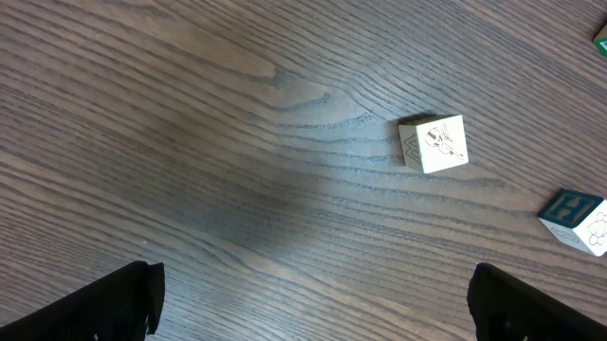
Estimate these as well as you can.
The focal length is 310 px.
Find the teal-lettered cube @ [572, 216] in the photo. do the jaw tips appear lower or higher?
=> Lower.
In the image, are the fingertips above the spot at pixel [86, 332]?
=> Yes.
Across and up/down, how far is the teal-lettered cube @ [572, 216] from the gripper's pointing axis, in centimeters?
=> 18.9 cm to the right, 5.1 cm down.
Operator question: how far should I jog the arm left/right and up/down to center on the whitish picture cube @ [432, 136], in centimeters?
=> 7.9 cm to the right, 0.8 cm up.
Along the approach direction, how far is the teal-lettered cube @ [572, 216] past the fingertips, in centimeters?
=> 10.9 cm.
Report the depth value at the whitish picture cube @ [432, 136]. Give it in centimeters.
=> 18.8 cm.
